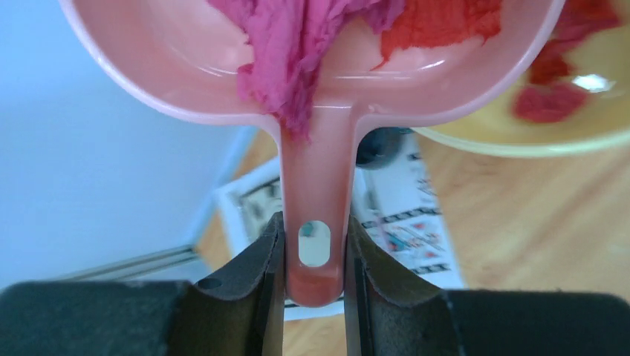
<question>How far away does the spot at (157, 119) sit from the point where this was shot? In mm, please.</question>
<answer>roughly 479 mm</answer>
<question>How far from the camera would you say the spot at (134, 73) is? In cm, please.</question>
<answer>roughly 9.8 cm</answer>
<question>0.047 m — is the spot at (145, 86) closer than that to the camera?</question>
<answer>no</answer>
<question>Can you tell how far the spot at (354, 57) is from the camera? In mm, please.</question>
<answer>roughly 112 mm</answer>
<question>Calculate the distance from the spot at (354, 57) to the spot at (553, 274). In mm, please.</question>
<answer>roughly 379 mm</answer>
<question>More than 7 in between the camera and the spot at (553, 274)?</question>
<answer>yes</answer>
